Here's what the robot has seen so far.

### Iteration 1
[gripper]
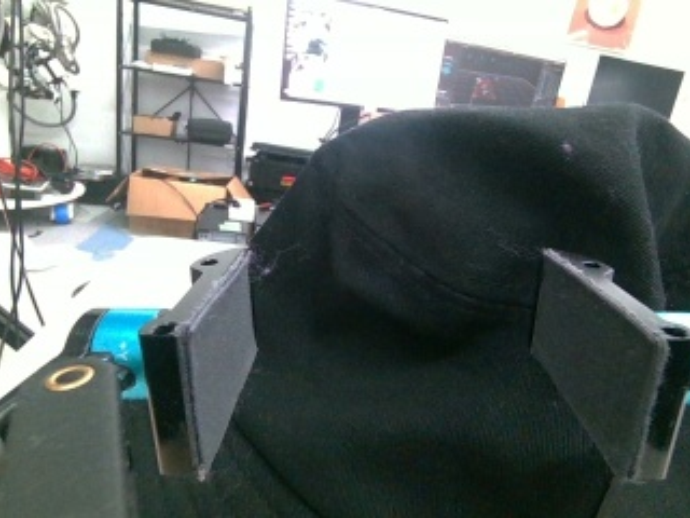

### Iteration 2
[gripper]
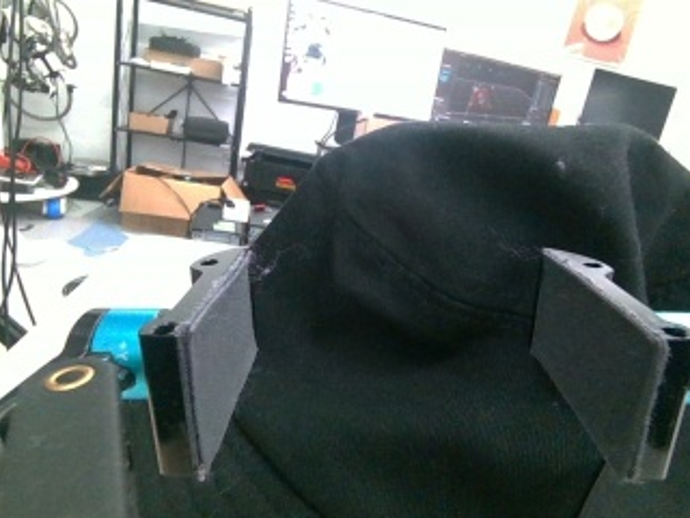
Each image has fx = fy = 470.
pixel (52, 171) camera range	255.2 centimeters
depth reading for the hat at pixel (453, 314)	14.6 centimeters
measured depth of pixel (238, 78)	286.2 centimeters
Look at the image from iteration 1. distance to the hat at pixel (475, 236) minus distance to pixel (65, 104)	-264.3 centimeters
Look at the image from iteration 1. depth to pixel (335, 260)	15.7 centimeters
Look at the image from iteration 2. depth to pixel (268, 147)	286.1 centimeters
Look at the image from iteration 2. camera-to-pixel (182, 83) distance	302.7 centimeters
